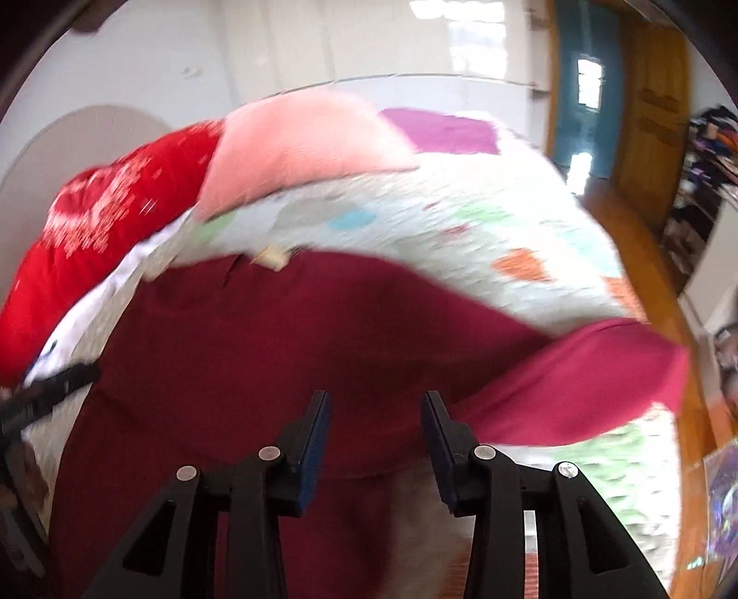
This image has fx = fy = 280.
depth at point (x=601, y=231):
31.7 cm
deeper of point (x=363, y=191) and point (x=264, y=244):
Point (x=363, y=191)
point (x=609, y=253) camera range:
27.7 cm
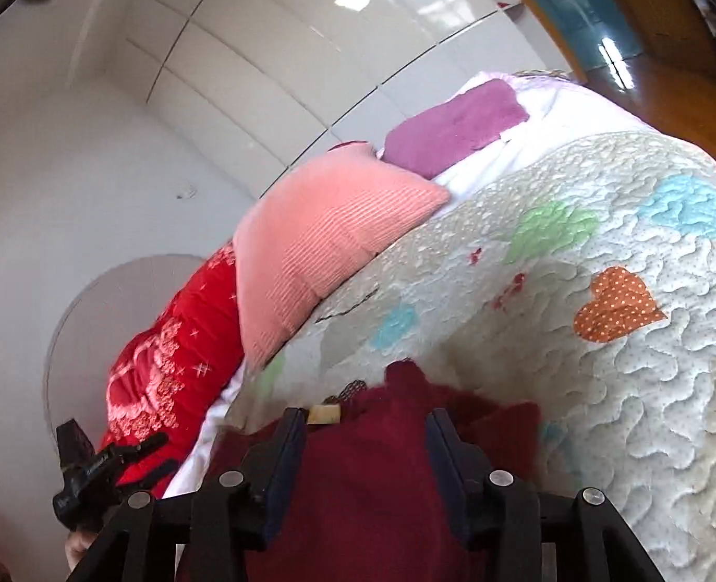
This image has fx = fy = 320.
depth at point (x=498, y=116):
47.4 cm
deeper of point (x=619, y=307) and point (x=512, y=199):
Point (x=512, y=199)
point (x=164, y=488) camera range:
49.5 cm
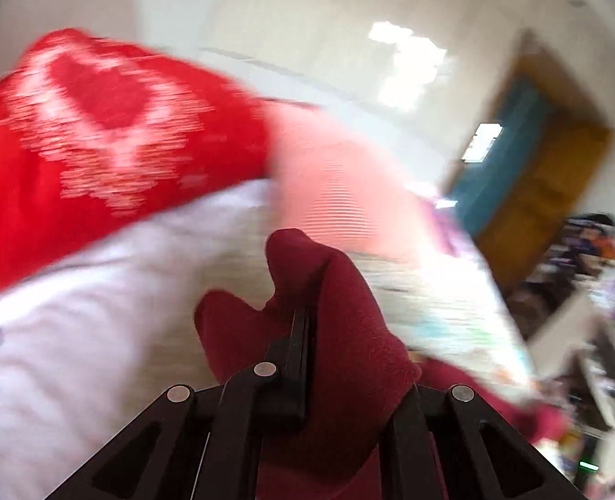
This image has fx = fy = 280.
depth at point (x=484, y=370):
41.6 cm
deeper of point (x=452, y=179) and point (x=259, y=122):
Point (x=452, y=179)
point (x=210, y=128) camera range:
41.4 cm
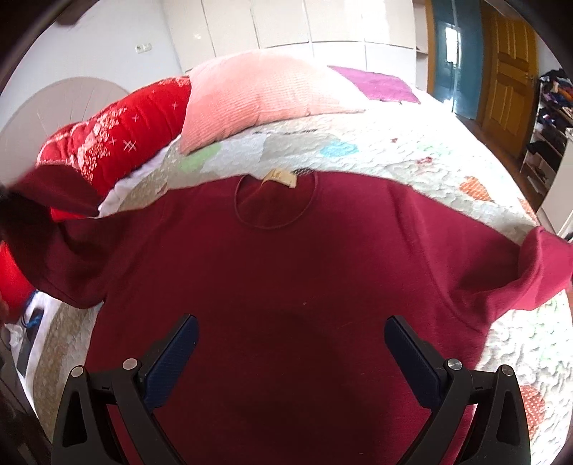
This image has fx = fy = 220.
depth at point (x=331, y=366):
12.5 cm
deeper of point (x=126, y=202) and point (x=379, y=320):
Point (x=126, y=202)
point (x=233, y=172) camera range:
30.9 cm
